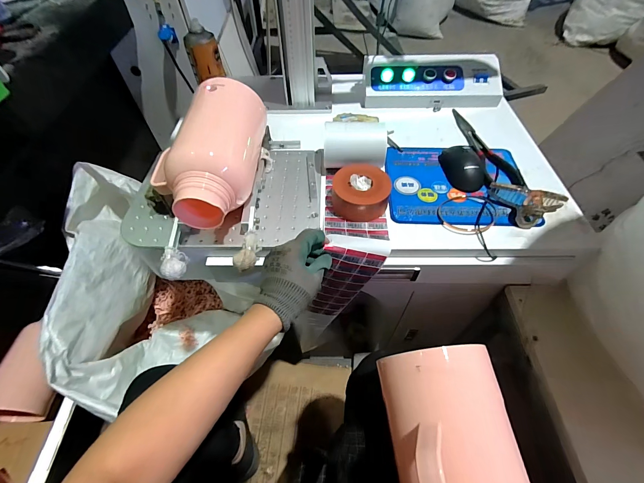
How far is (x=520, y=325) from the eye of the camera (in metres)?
0.519

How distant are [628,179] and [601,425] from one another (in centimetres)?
54.4

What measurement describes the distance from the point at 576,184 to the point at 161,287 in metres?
1.211

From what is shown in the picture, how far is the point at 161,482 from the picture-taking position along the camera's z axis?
0.946 ft

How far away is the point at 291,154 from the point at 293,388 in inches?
24.48

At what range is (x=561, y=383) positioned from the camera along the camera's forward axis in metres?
0.450

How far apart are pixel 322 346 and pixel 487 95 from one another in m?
0.801

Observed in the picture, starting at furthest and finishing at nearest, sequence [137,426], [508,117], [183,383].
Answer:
[508,117]
[183,383]
[137,426]

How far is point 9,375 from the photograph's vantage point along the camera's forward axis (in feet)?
1.987

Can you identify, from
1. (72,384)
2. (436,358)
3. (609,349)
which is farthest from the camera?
(72,384)

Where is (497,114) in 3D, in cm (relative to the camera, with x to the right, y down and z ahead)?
(39.2, -28.4, 67.5)

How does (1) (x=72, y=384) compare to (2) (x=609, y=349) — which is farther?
(1) (x=72, y=384)

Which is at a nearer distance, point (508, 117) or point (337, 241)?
point (337, 241)

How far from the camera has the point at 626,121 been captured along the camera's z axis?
68.3 centimetres

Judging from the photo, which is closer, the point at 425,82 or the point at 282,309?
the point at 282,309

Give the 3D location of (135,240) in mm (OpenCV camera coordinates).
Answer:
(-296, -2, 478)

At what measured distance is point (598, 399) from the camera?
1.404ft

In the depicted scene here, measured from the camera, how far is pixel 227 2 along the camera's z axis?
1413 millimetres

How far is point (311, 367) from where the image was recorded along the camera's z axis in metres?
0.863

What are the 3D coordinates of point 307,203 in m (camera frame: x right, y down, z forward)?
(-0.025, -0.065, 0.523)

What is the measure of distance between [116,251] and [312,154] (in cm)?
55.6

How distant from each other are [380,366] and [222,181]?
32.7 cm

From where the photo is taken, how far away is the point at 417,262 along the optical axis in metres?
0.489
